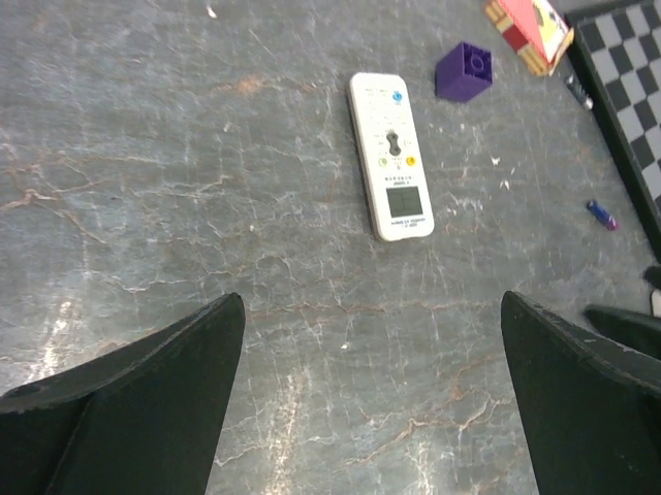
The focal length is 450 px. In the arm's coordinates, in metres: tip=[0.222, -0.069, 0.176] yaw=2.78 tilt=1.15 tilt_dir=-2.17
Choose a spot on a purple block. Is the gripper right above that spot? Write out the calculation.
Purple block: at (465, 66)
Spot straight below the gripper: (255, 323)
Gap right in the image ~ 0.154 m
Gap up in the image ~ 0.211 m
Image right, in the arm's axes = (cos(yaw), sin(yaw)) = (cos(2.78), sin(2.78)) = (-0.935, 0.354)
Image up, in the arm's axes = (-sin(yaw), cos(yaw)) = (-0.354, -0.935)
Move = gap right * image right + gap up * image up = 0.154 * (-0.935, 0.354) + 0.211 * (-0.354, -0.935) = (-0.219, -0.143) m
Goal = tip + move = (0.222, -0.069) + (-0.219, -0.143) = (0.003, -0.212) m
Length of the move = sqrt((-0.219)**2 + (-0.143)**2) = 0.262 m
Lined up (within 0.02 m)? 0.262 >= 0.02, so no
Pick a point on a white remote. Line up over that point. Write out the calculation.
White remote: at (396, 183)
Spot straight below the gripper: (255, 323)
Gap right in the image ~ 0.095 m
Gap up in the image ~ 0.104 m
Image right, in the arm's axes = (cos(yaw), sin(yaw)) = (cos(2.78), sin(2.78)) = (-0.935, 0.354)
Image up, in the arm's axes = (-sin(yaw), cos(yaw)) = (-0.354, -0.935)
Move = gap right * image right + gap up * image up = 0.095 * (-0.935, 0.354) + 0.104 * (-0.354, -0.935) = (-0.126, -0.064) m
Goal = tip + move = (0.222, -0.069) + (-0.126, -0.064) = (0.096, -0.133) m
Length of the move = sqrt((-0.126)**2 + (-0.064)**2) = 0.141 m
Lined up before the move (within 0.02 m)? 0.141 >= 0.02, so no
